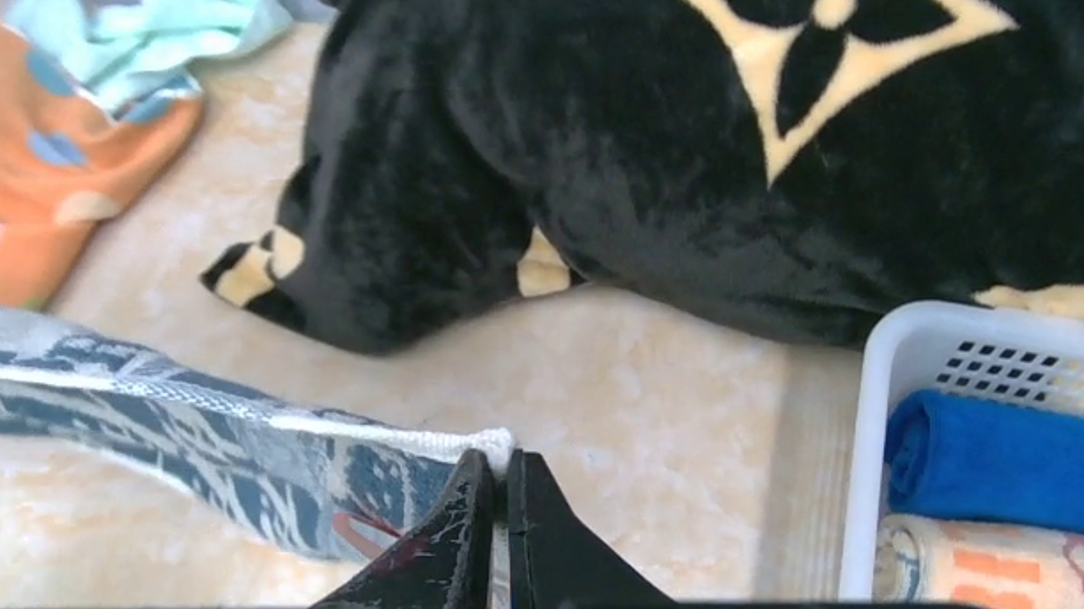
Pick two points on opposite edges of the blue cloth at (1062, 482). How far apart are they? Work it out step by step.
Physical span ≈ 5.9 cm
Opposite edges: (1053, 528), (1076, 419)
Apparent span = √((1076 - 1053)² + (528 - 419)²) = 111 px
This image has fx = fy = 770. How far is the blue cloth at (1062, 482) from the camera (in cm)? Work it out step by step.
Depth = focal length × physical span / apparent span = 770 × 5.9 / 111 = 40.9 cm
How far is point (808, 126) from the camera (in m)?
0.366
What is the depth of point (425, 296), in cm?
48.0
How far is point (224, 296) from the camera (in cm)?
54.1
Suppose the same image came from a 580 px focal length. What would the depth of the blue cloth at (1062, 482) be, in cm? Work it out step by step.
Depth = focal length × physical span / apparent span = 580 × 5.9 / 111 = 30.8 cm
